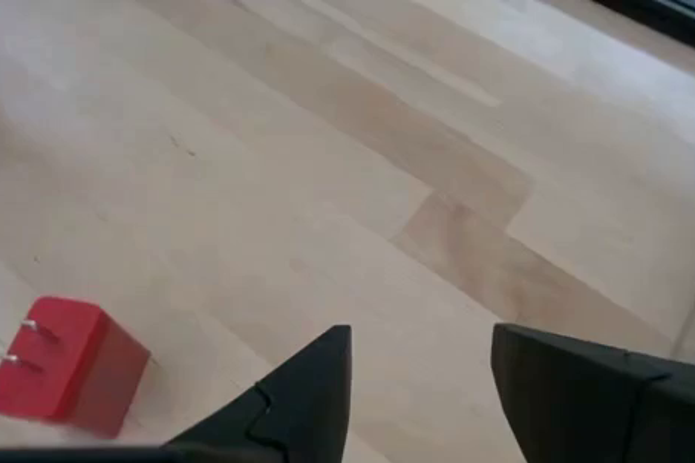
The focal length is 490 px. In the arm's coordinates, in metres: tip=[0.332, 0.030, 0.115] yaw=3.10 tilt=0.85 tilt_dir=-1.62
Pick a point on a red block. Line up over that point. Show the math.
Red block: pixel (66, 383)
Where the gripper would land: (402, 438)
Offset right in the image ≈ -0.128 m
Offset up in the image ≈ 0.010 m
Image right, in the arm's axes = (cos(yaw), sin(yaw)) = (cos(3.10), sin(3.10)) = (-0.999, 0.042)
Image up, in the arm's axes = (-sin(yaw), cos(yaw)) = (-0.042, -0.999)
Move = offset right × image right + offset up × image up = -0.128 × (-0.999, 0.042) + 0.010 × (-0.042, -0.999) = (0.127, -0.015) m
New position = tip + move = (0.332, 0.030) + (0.127, -0.015) = (0.459, 0.015) m
Distance to move = √(0.127² + (-0.015)²) = 0.128 m
Lined up to begin with (within 0.02 m)? 0.128 ≥ 0.02, so no
